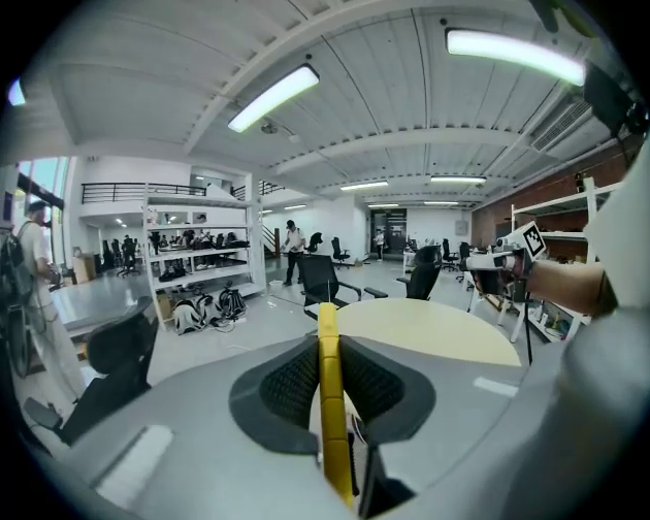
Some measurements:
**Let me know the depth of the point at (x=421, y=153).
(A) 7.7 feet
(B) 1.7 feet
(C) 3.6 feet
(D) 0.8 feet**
(A) 7.7 feet

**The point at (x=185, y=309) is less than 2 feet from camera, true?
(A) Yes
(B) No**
(B) No

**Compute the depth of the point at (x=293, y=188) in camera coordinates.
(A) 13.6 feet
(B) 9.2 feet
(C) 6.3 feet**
(A) 13.6 feet

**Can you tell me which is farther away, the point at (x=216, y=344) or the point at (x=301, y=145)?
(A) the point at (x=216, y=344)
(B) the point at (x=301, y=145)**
(B) the point at (x=301, y=145)

